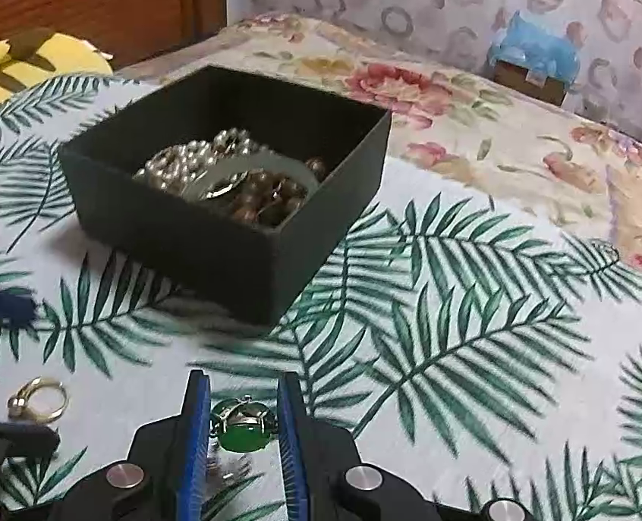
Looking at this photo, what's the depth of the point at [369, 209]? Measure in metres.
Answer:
Maybe 0.272 m.
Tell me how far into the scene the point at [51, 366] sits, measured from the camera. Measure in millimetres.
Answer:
Close to 175 mm.
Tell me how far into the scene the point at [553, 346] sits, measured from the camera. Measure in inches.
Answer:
8.3 in from the camera.
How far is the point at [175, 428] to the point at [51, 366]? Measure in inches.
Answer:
roughly 4.7 in
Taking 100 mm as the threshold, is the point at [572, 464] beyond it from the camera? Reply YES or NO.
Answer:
YES.
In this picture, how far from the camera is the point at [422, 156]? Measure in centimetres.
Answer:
84.5 cm, roughly.
